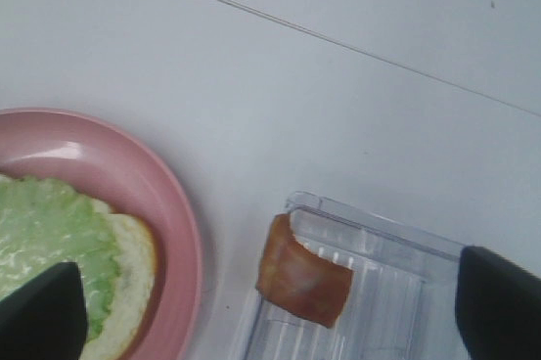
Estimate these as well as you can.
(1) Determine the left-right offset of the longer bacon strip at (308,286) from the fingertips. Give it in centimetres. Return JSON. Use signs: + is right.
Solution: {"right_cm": 3.3}
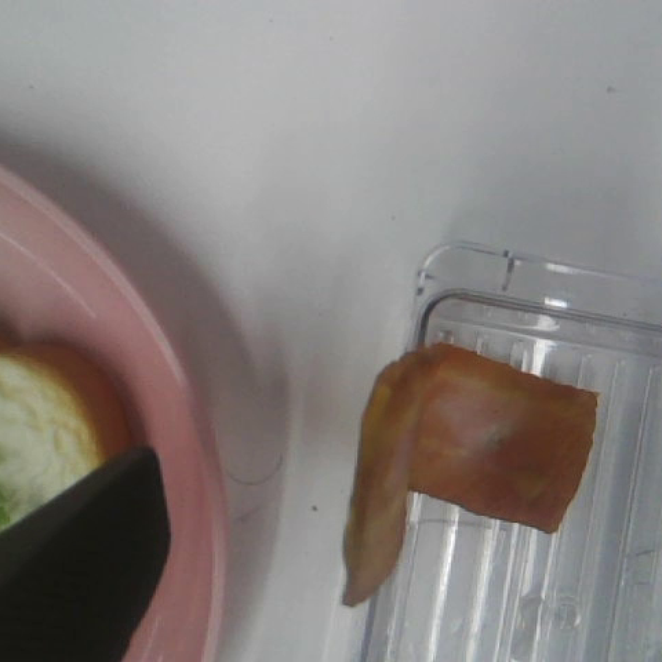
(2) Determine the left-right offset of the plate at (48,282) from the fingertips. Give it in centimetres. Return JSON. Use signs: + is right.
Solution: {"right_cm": -9.4}
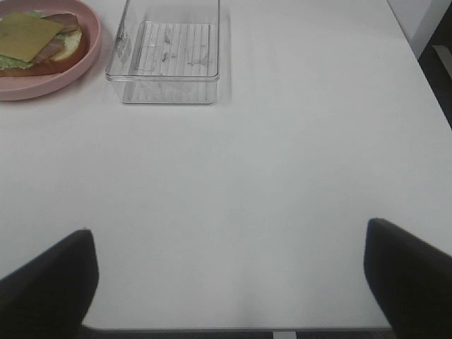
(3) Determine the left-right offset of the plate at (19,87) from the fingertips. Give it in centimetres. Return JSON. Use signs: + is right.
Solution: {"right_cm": -23.9}
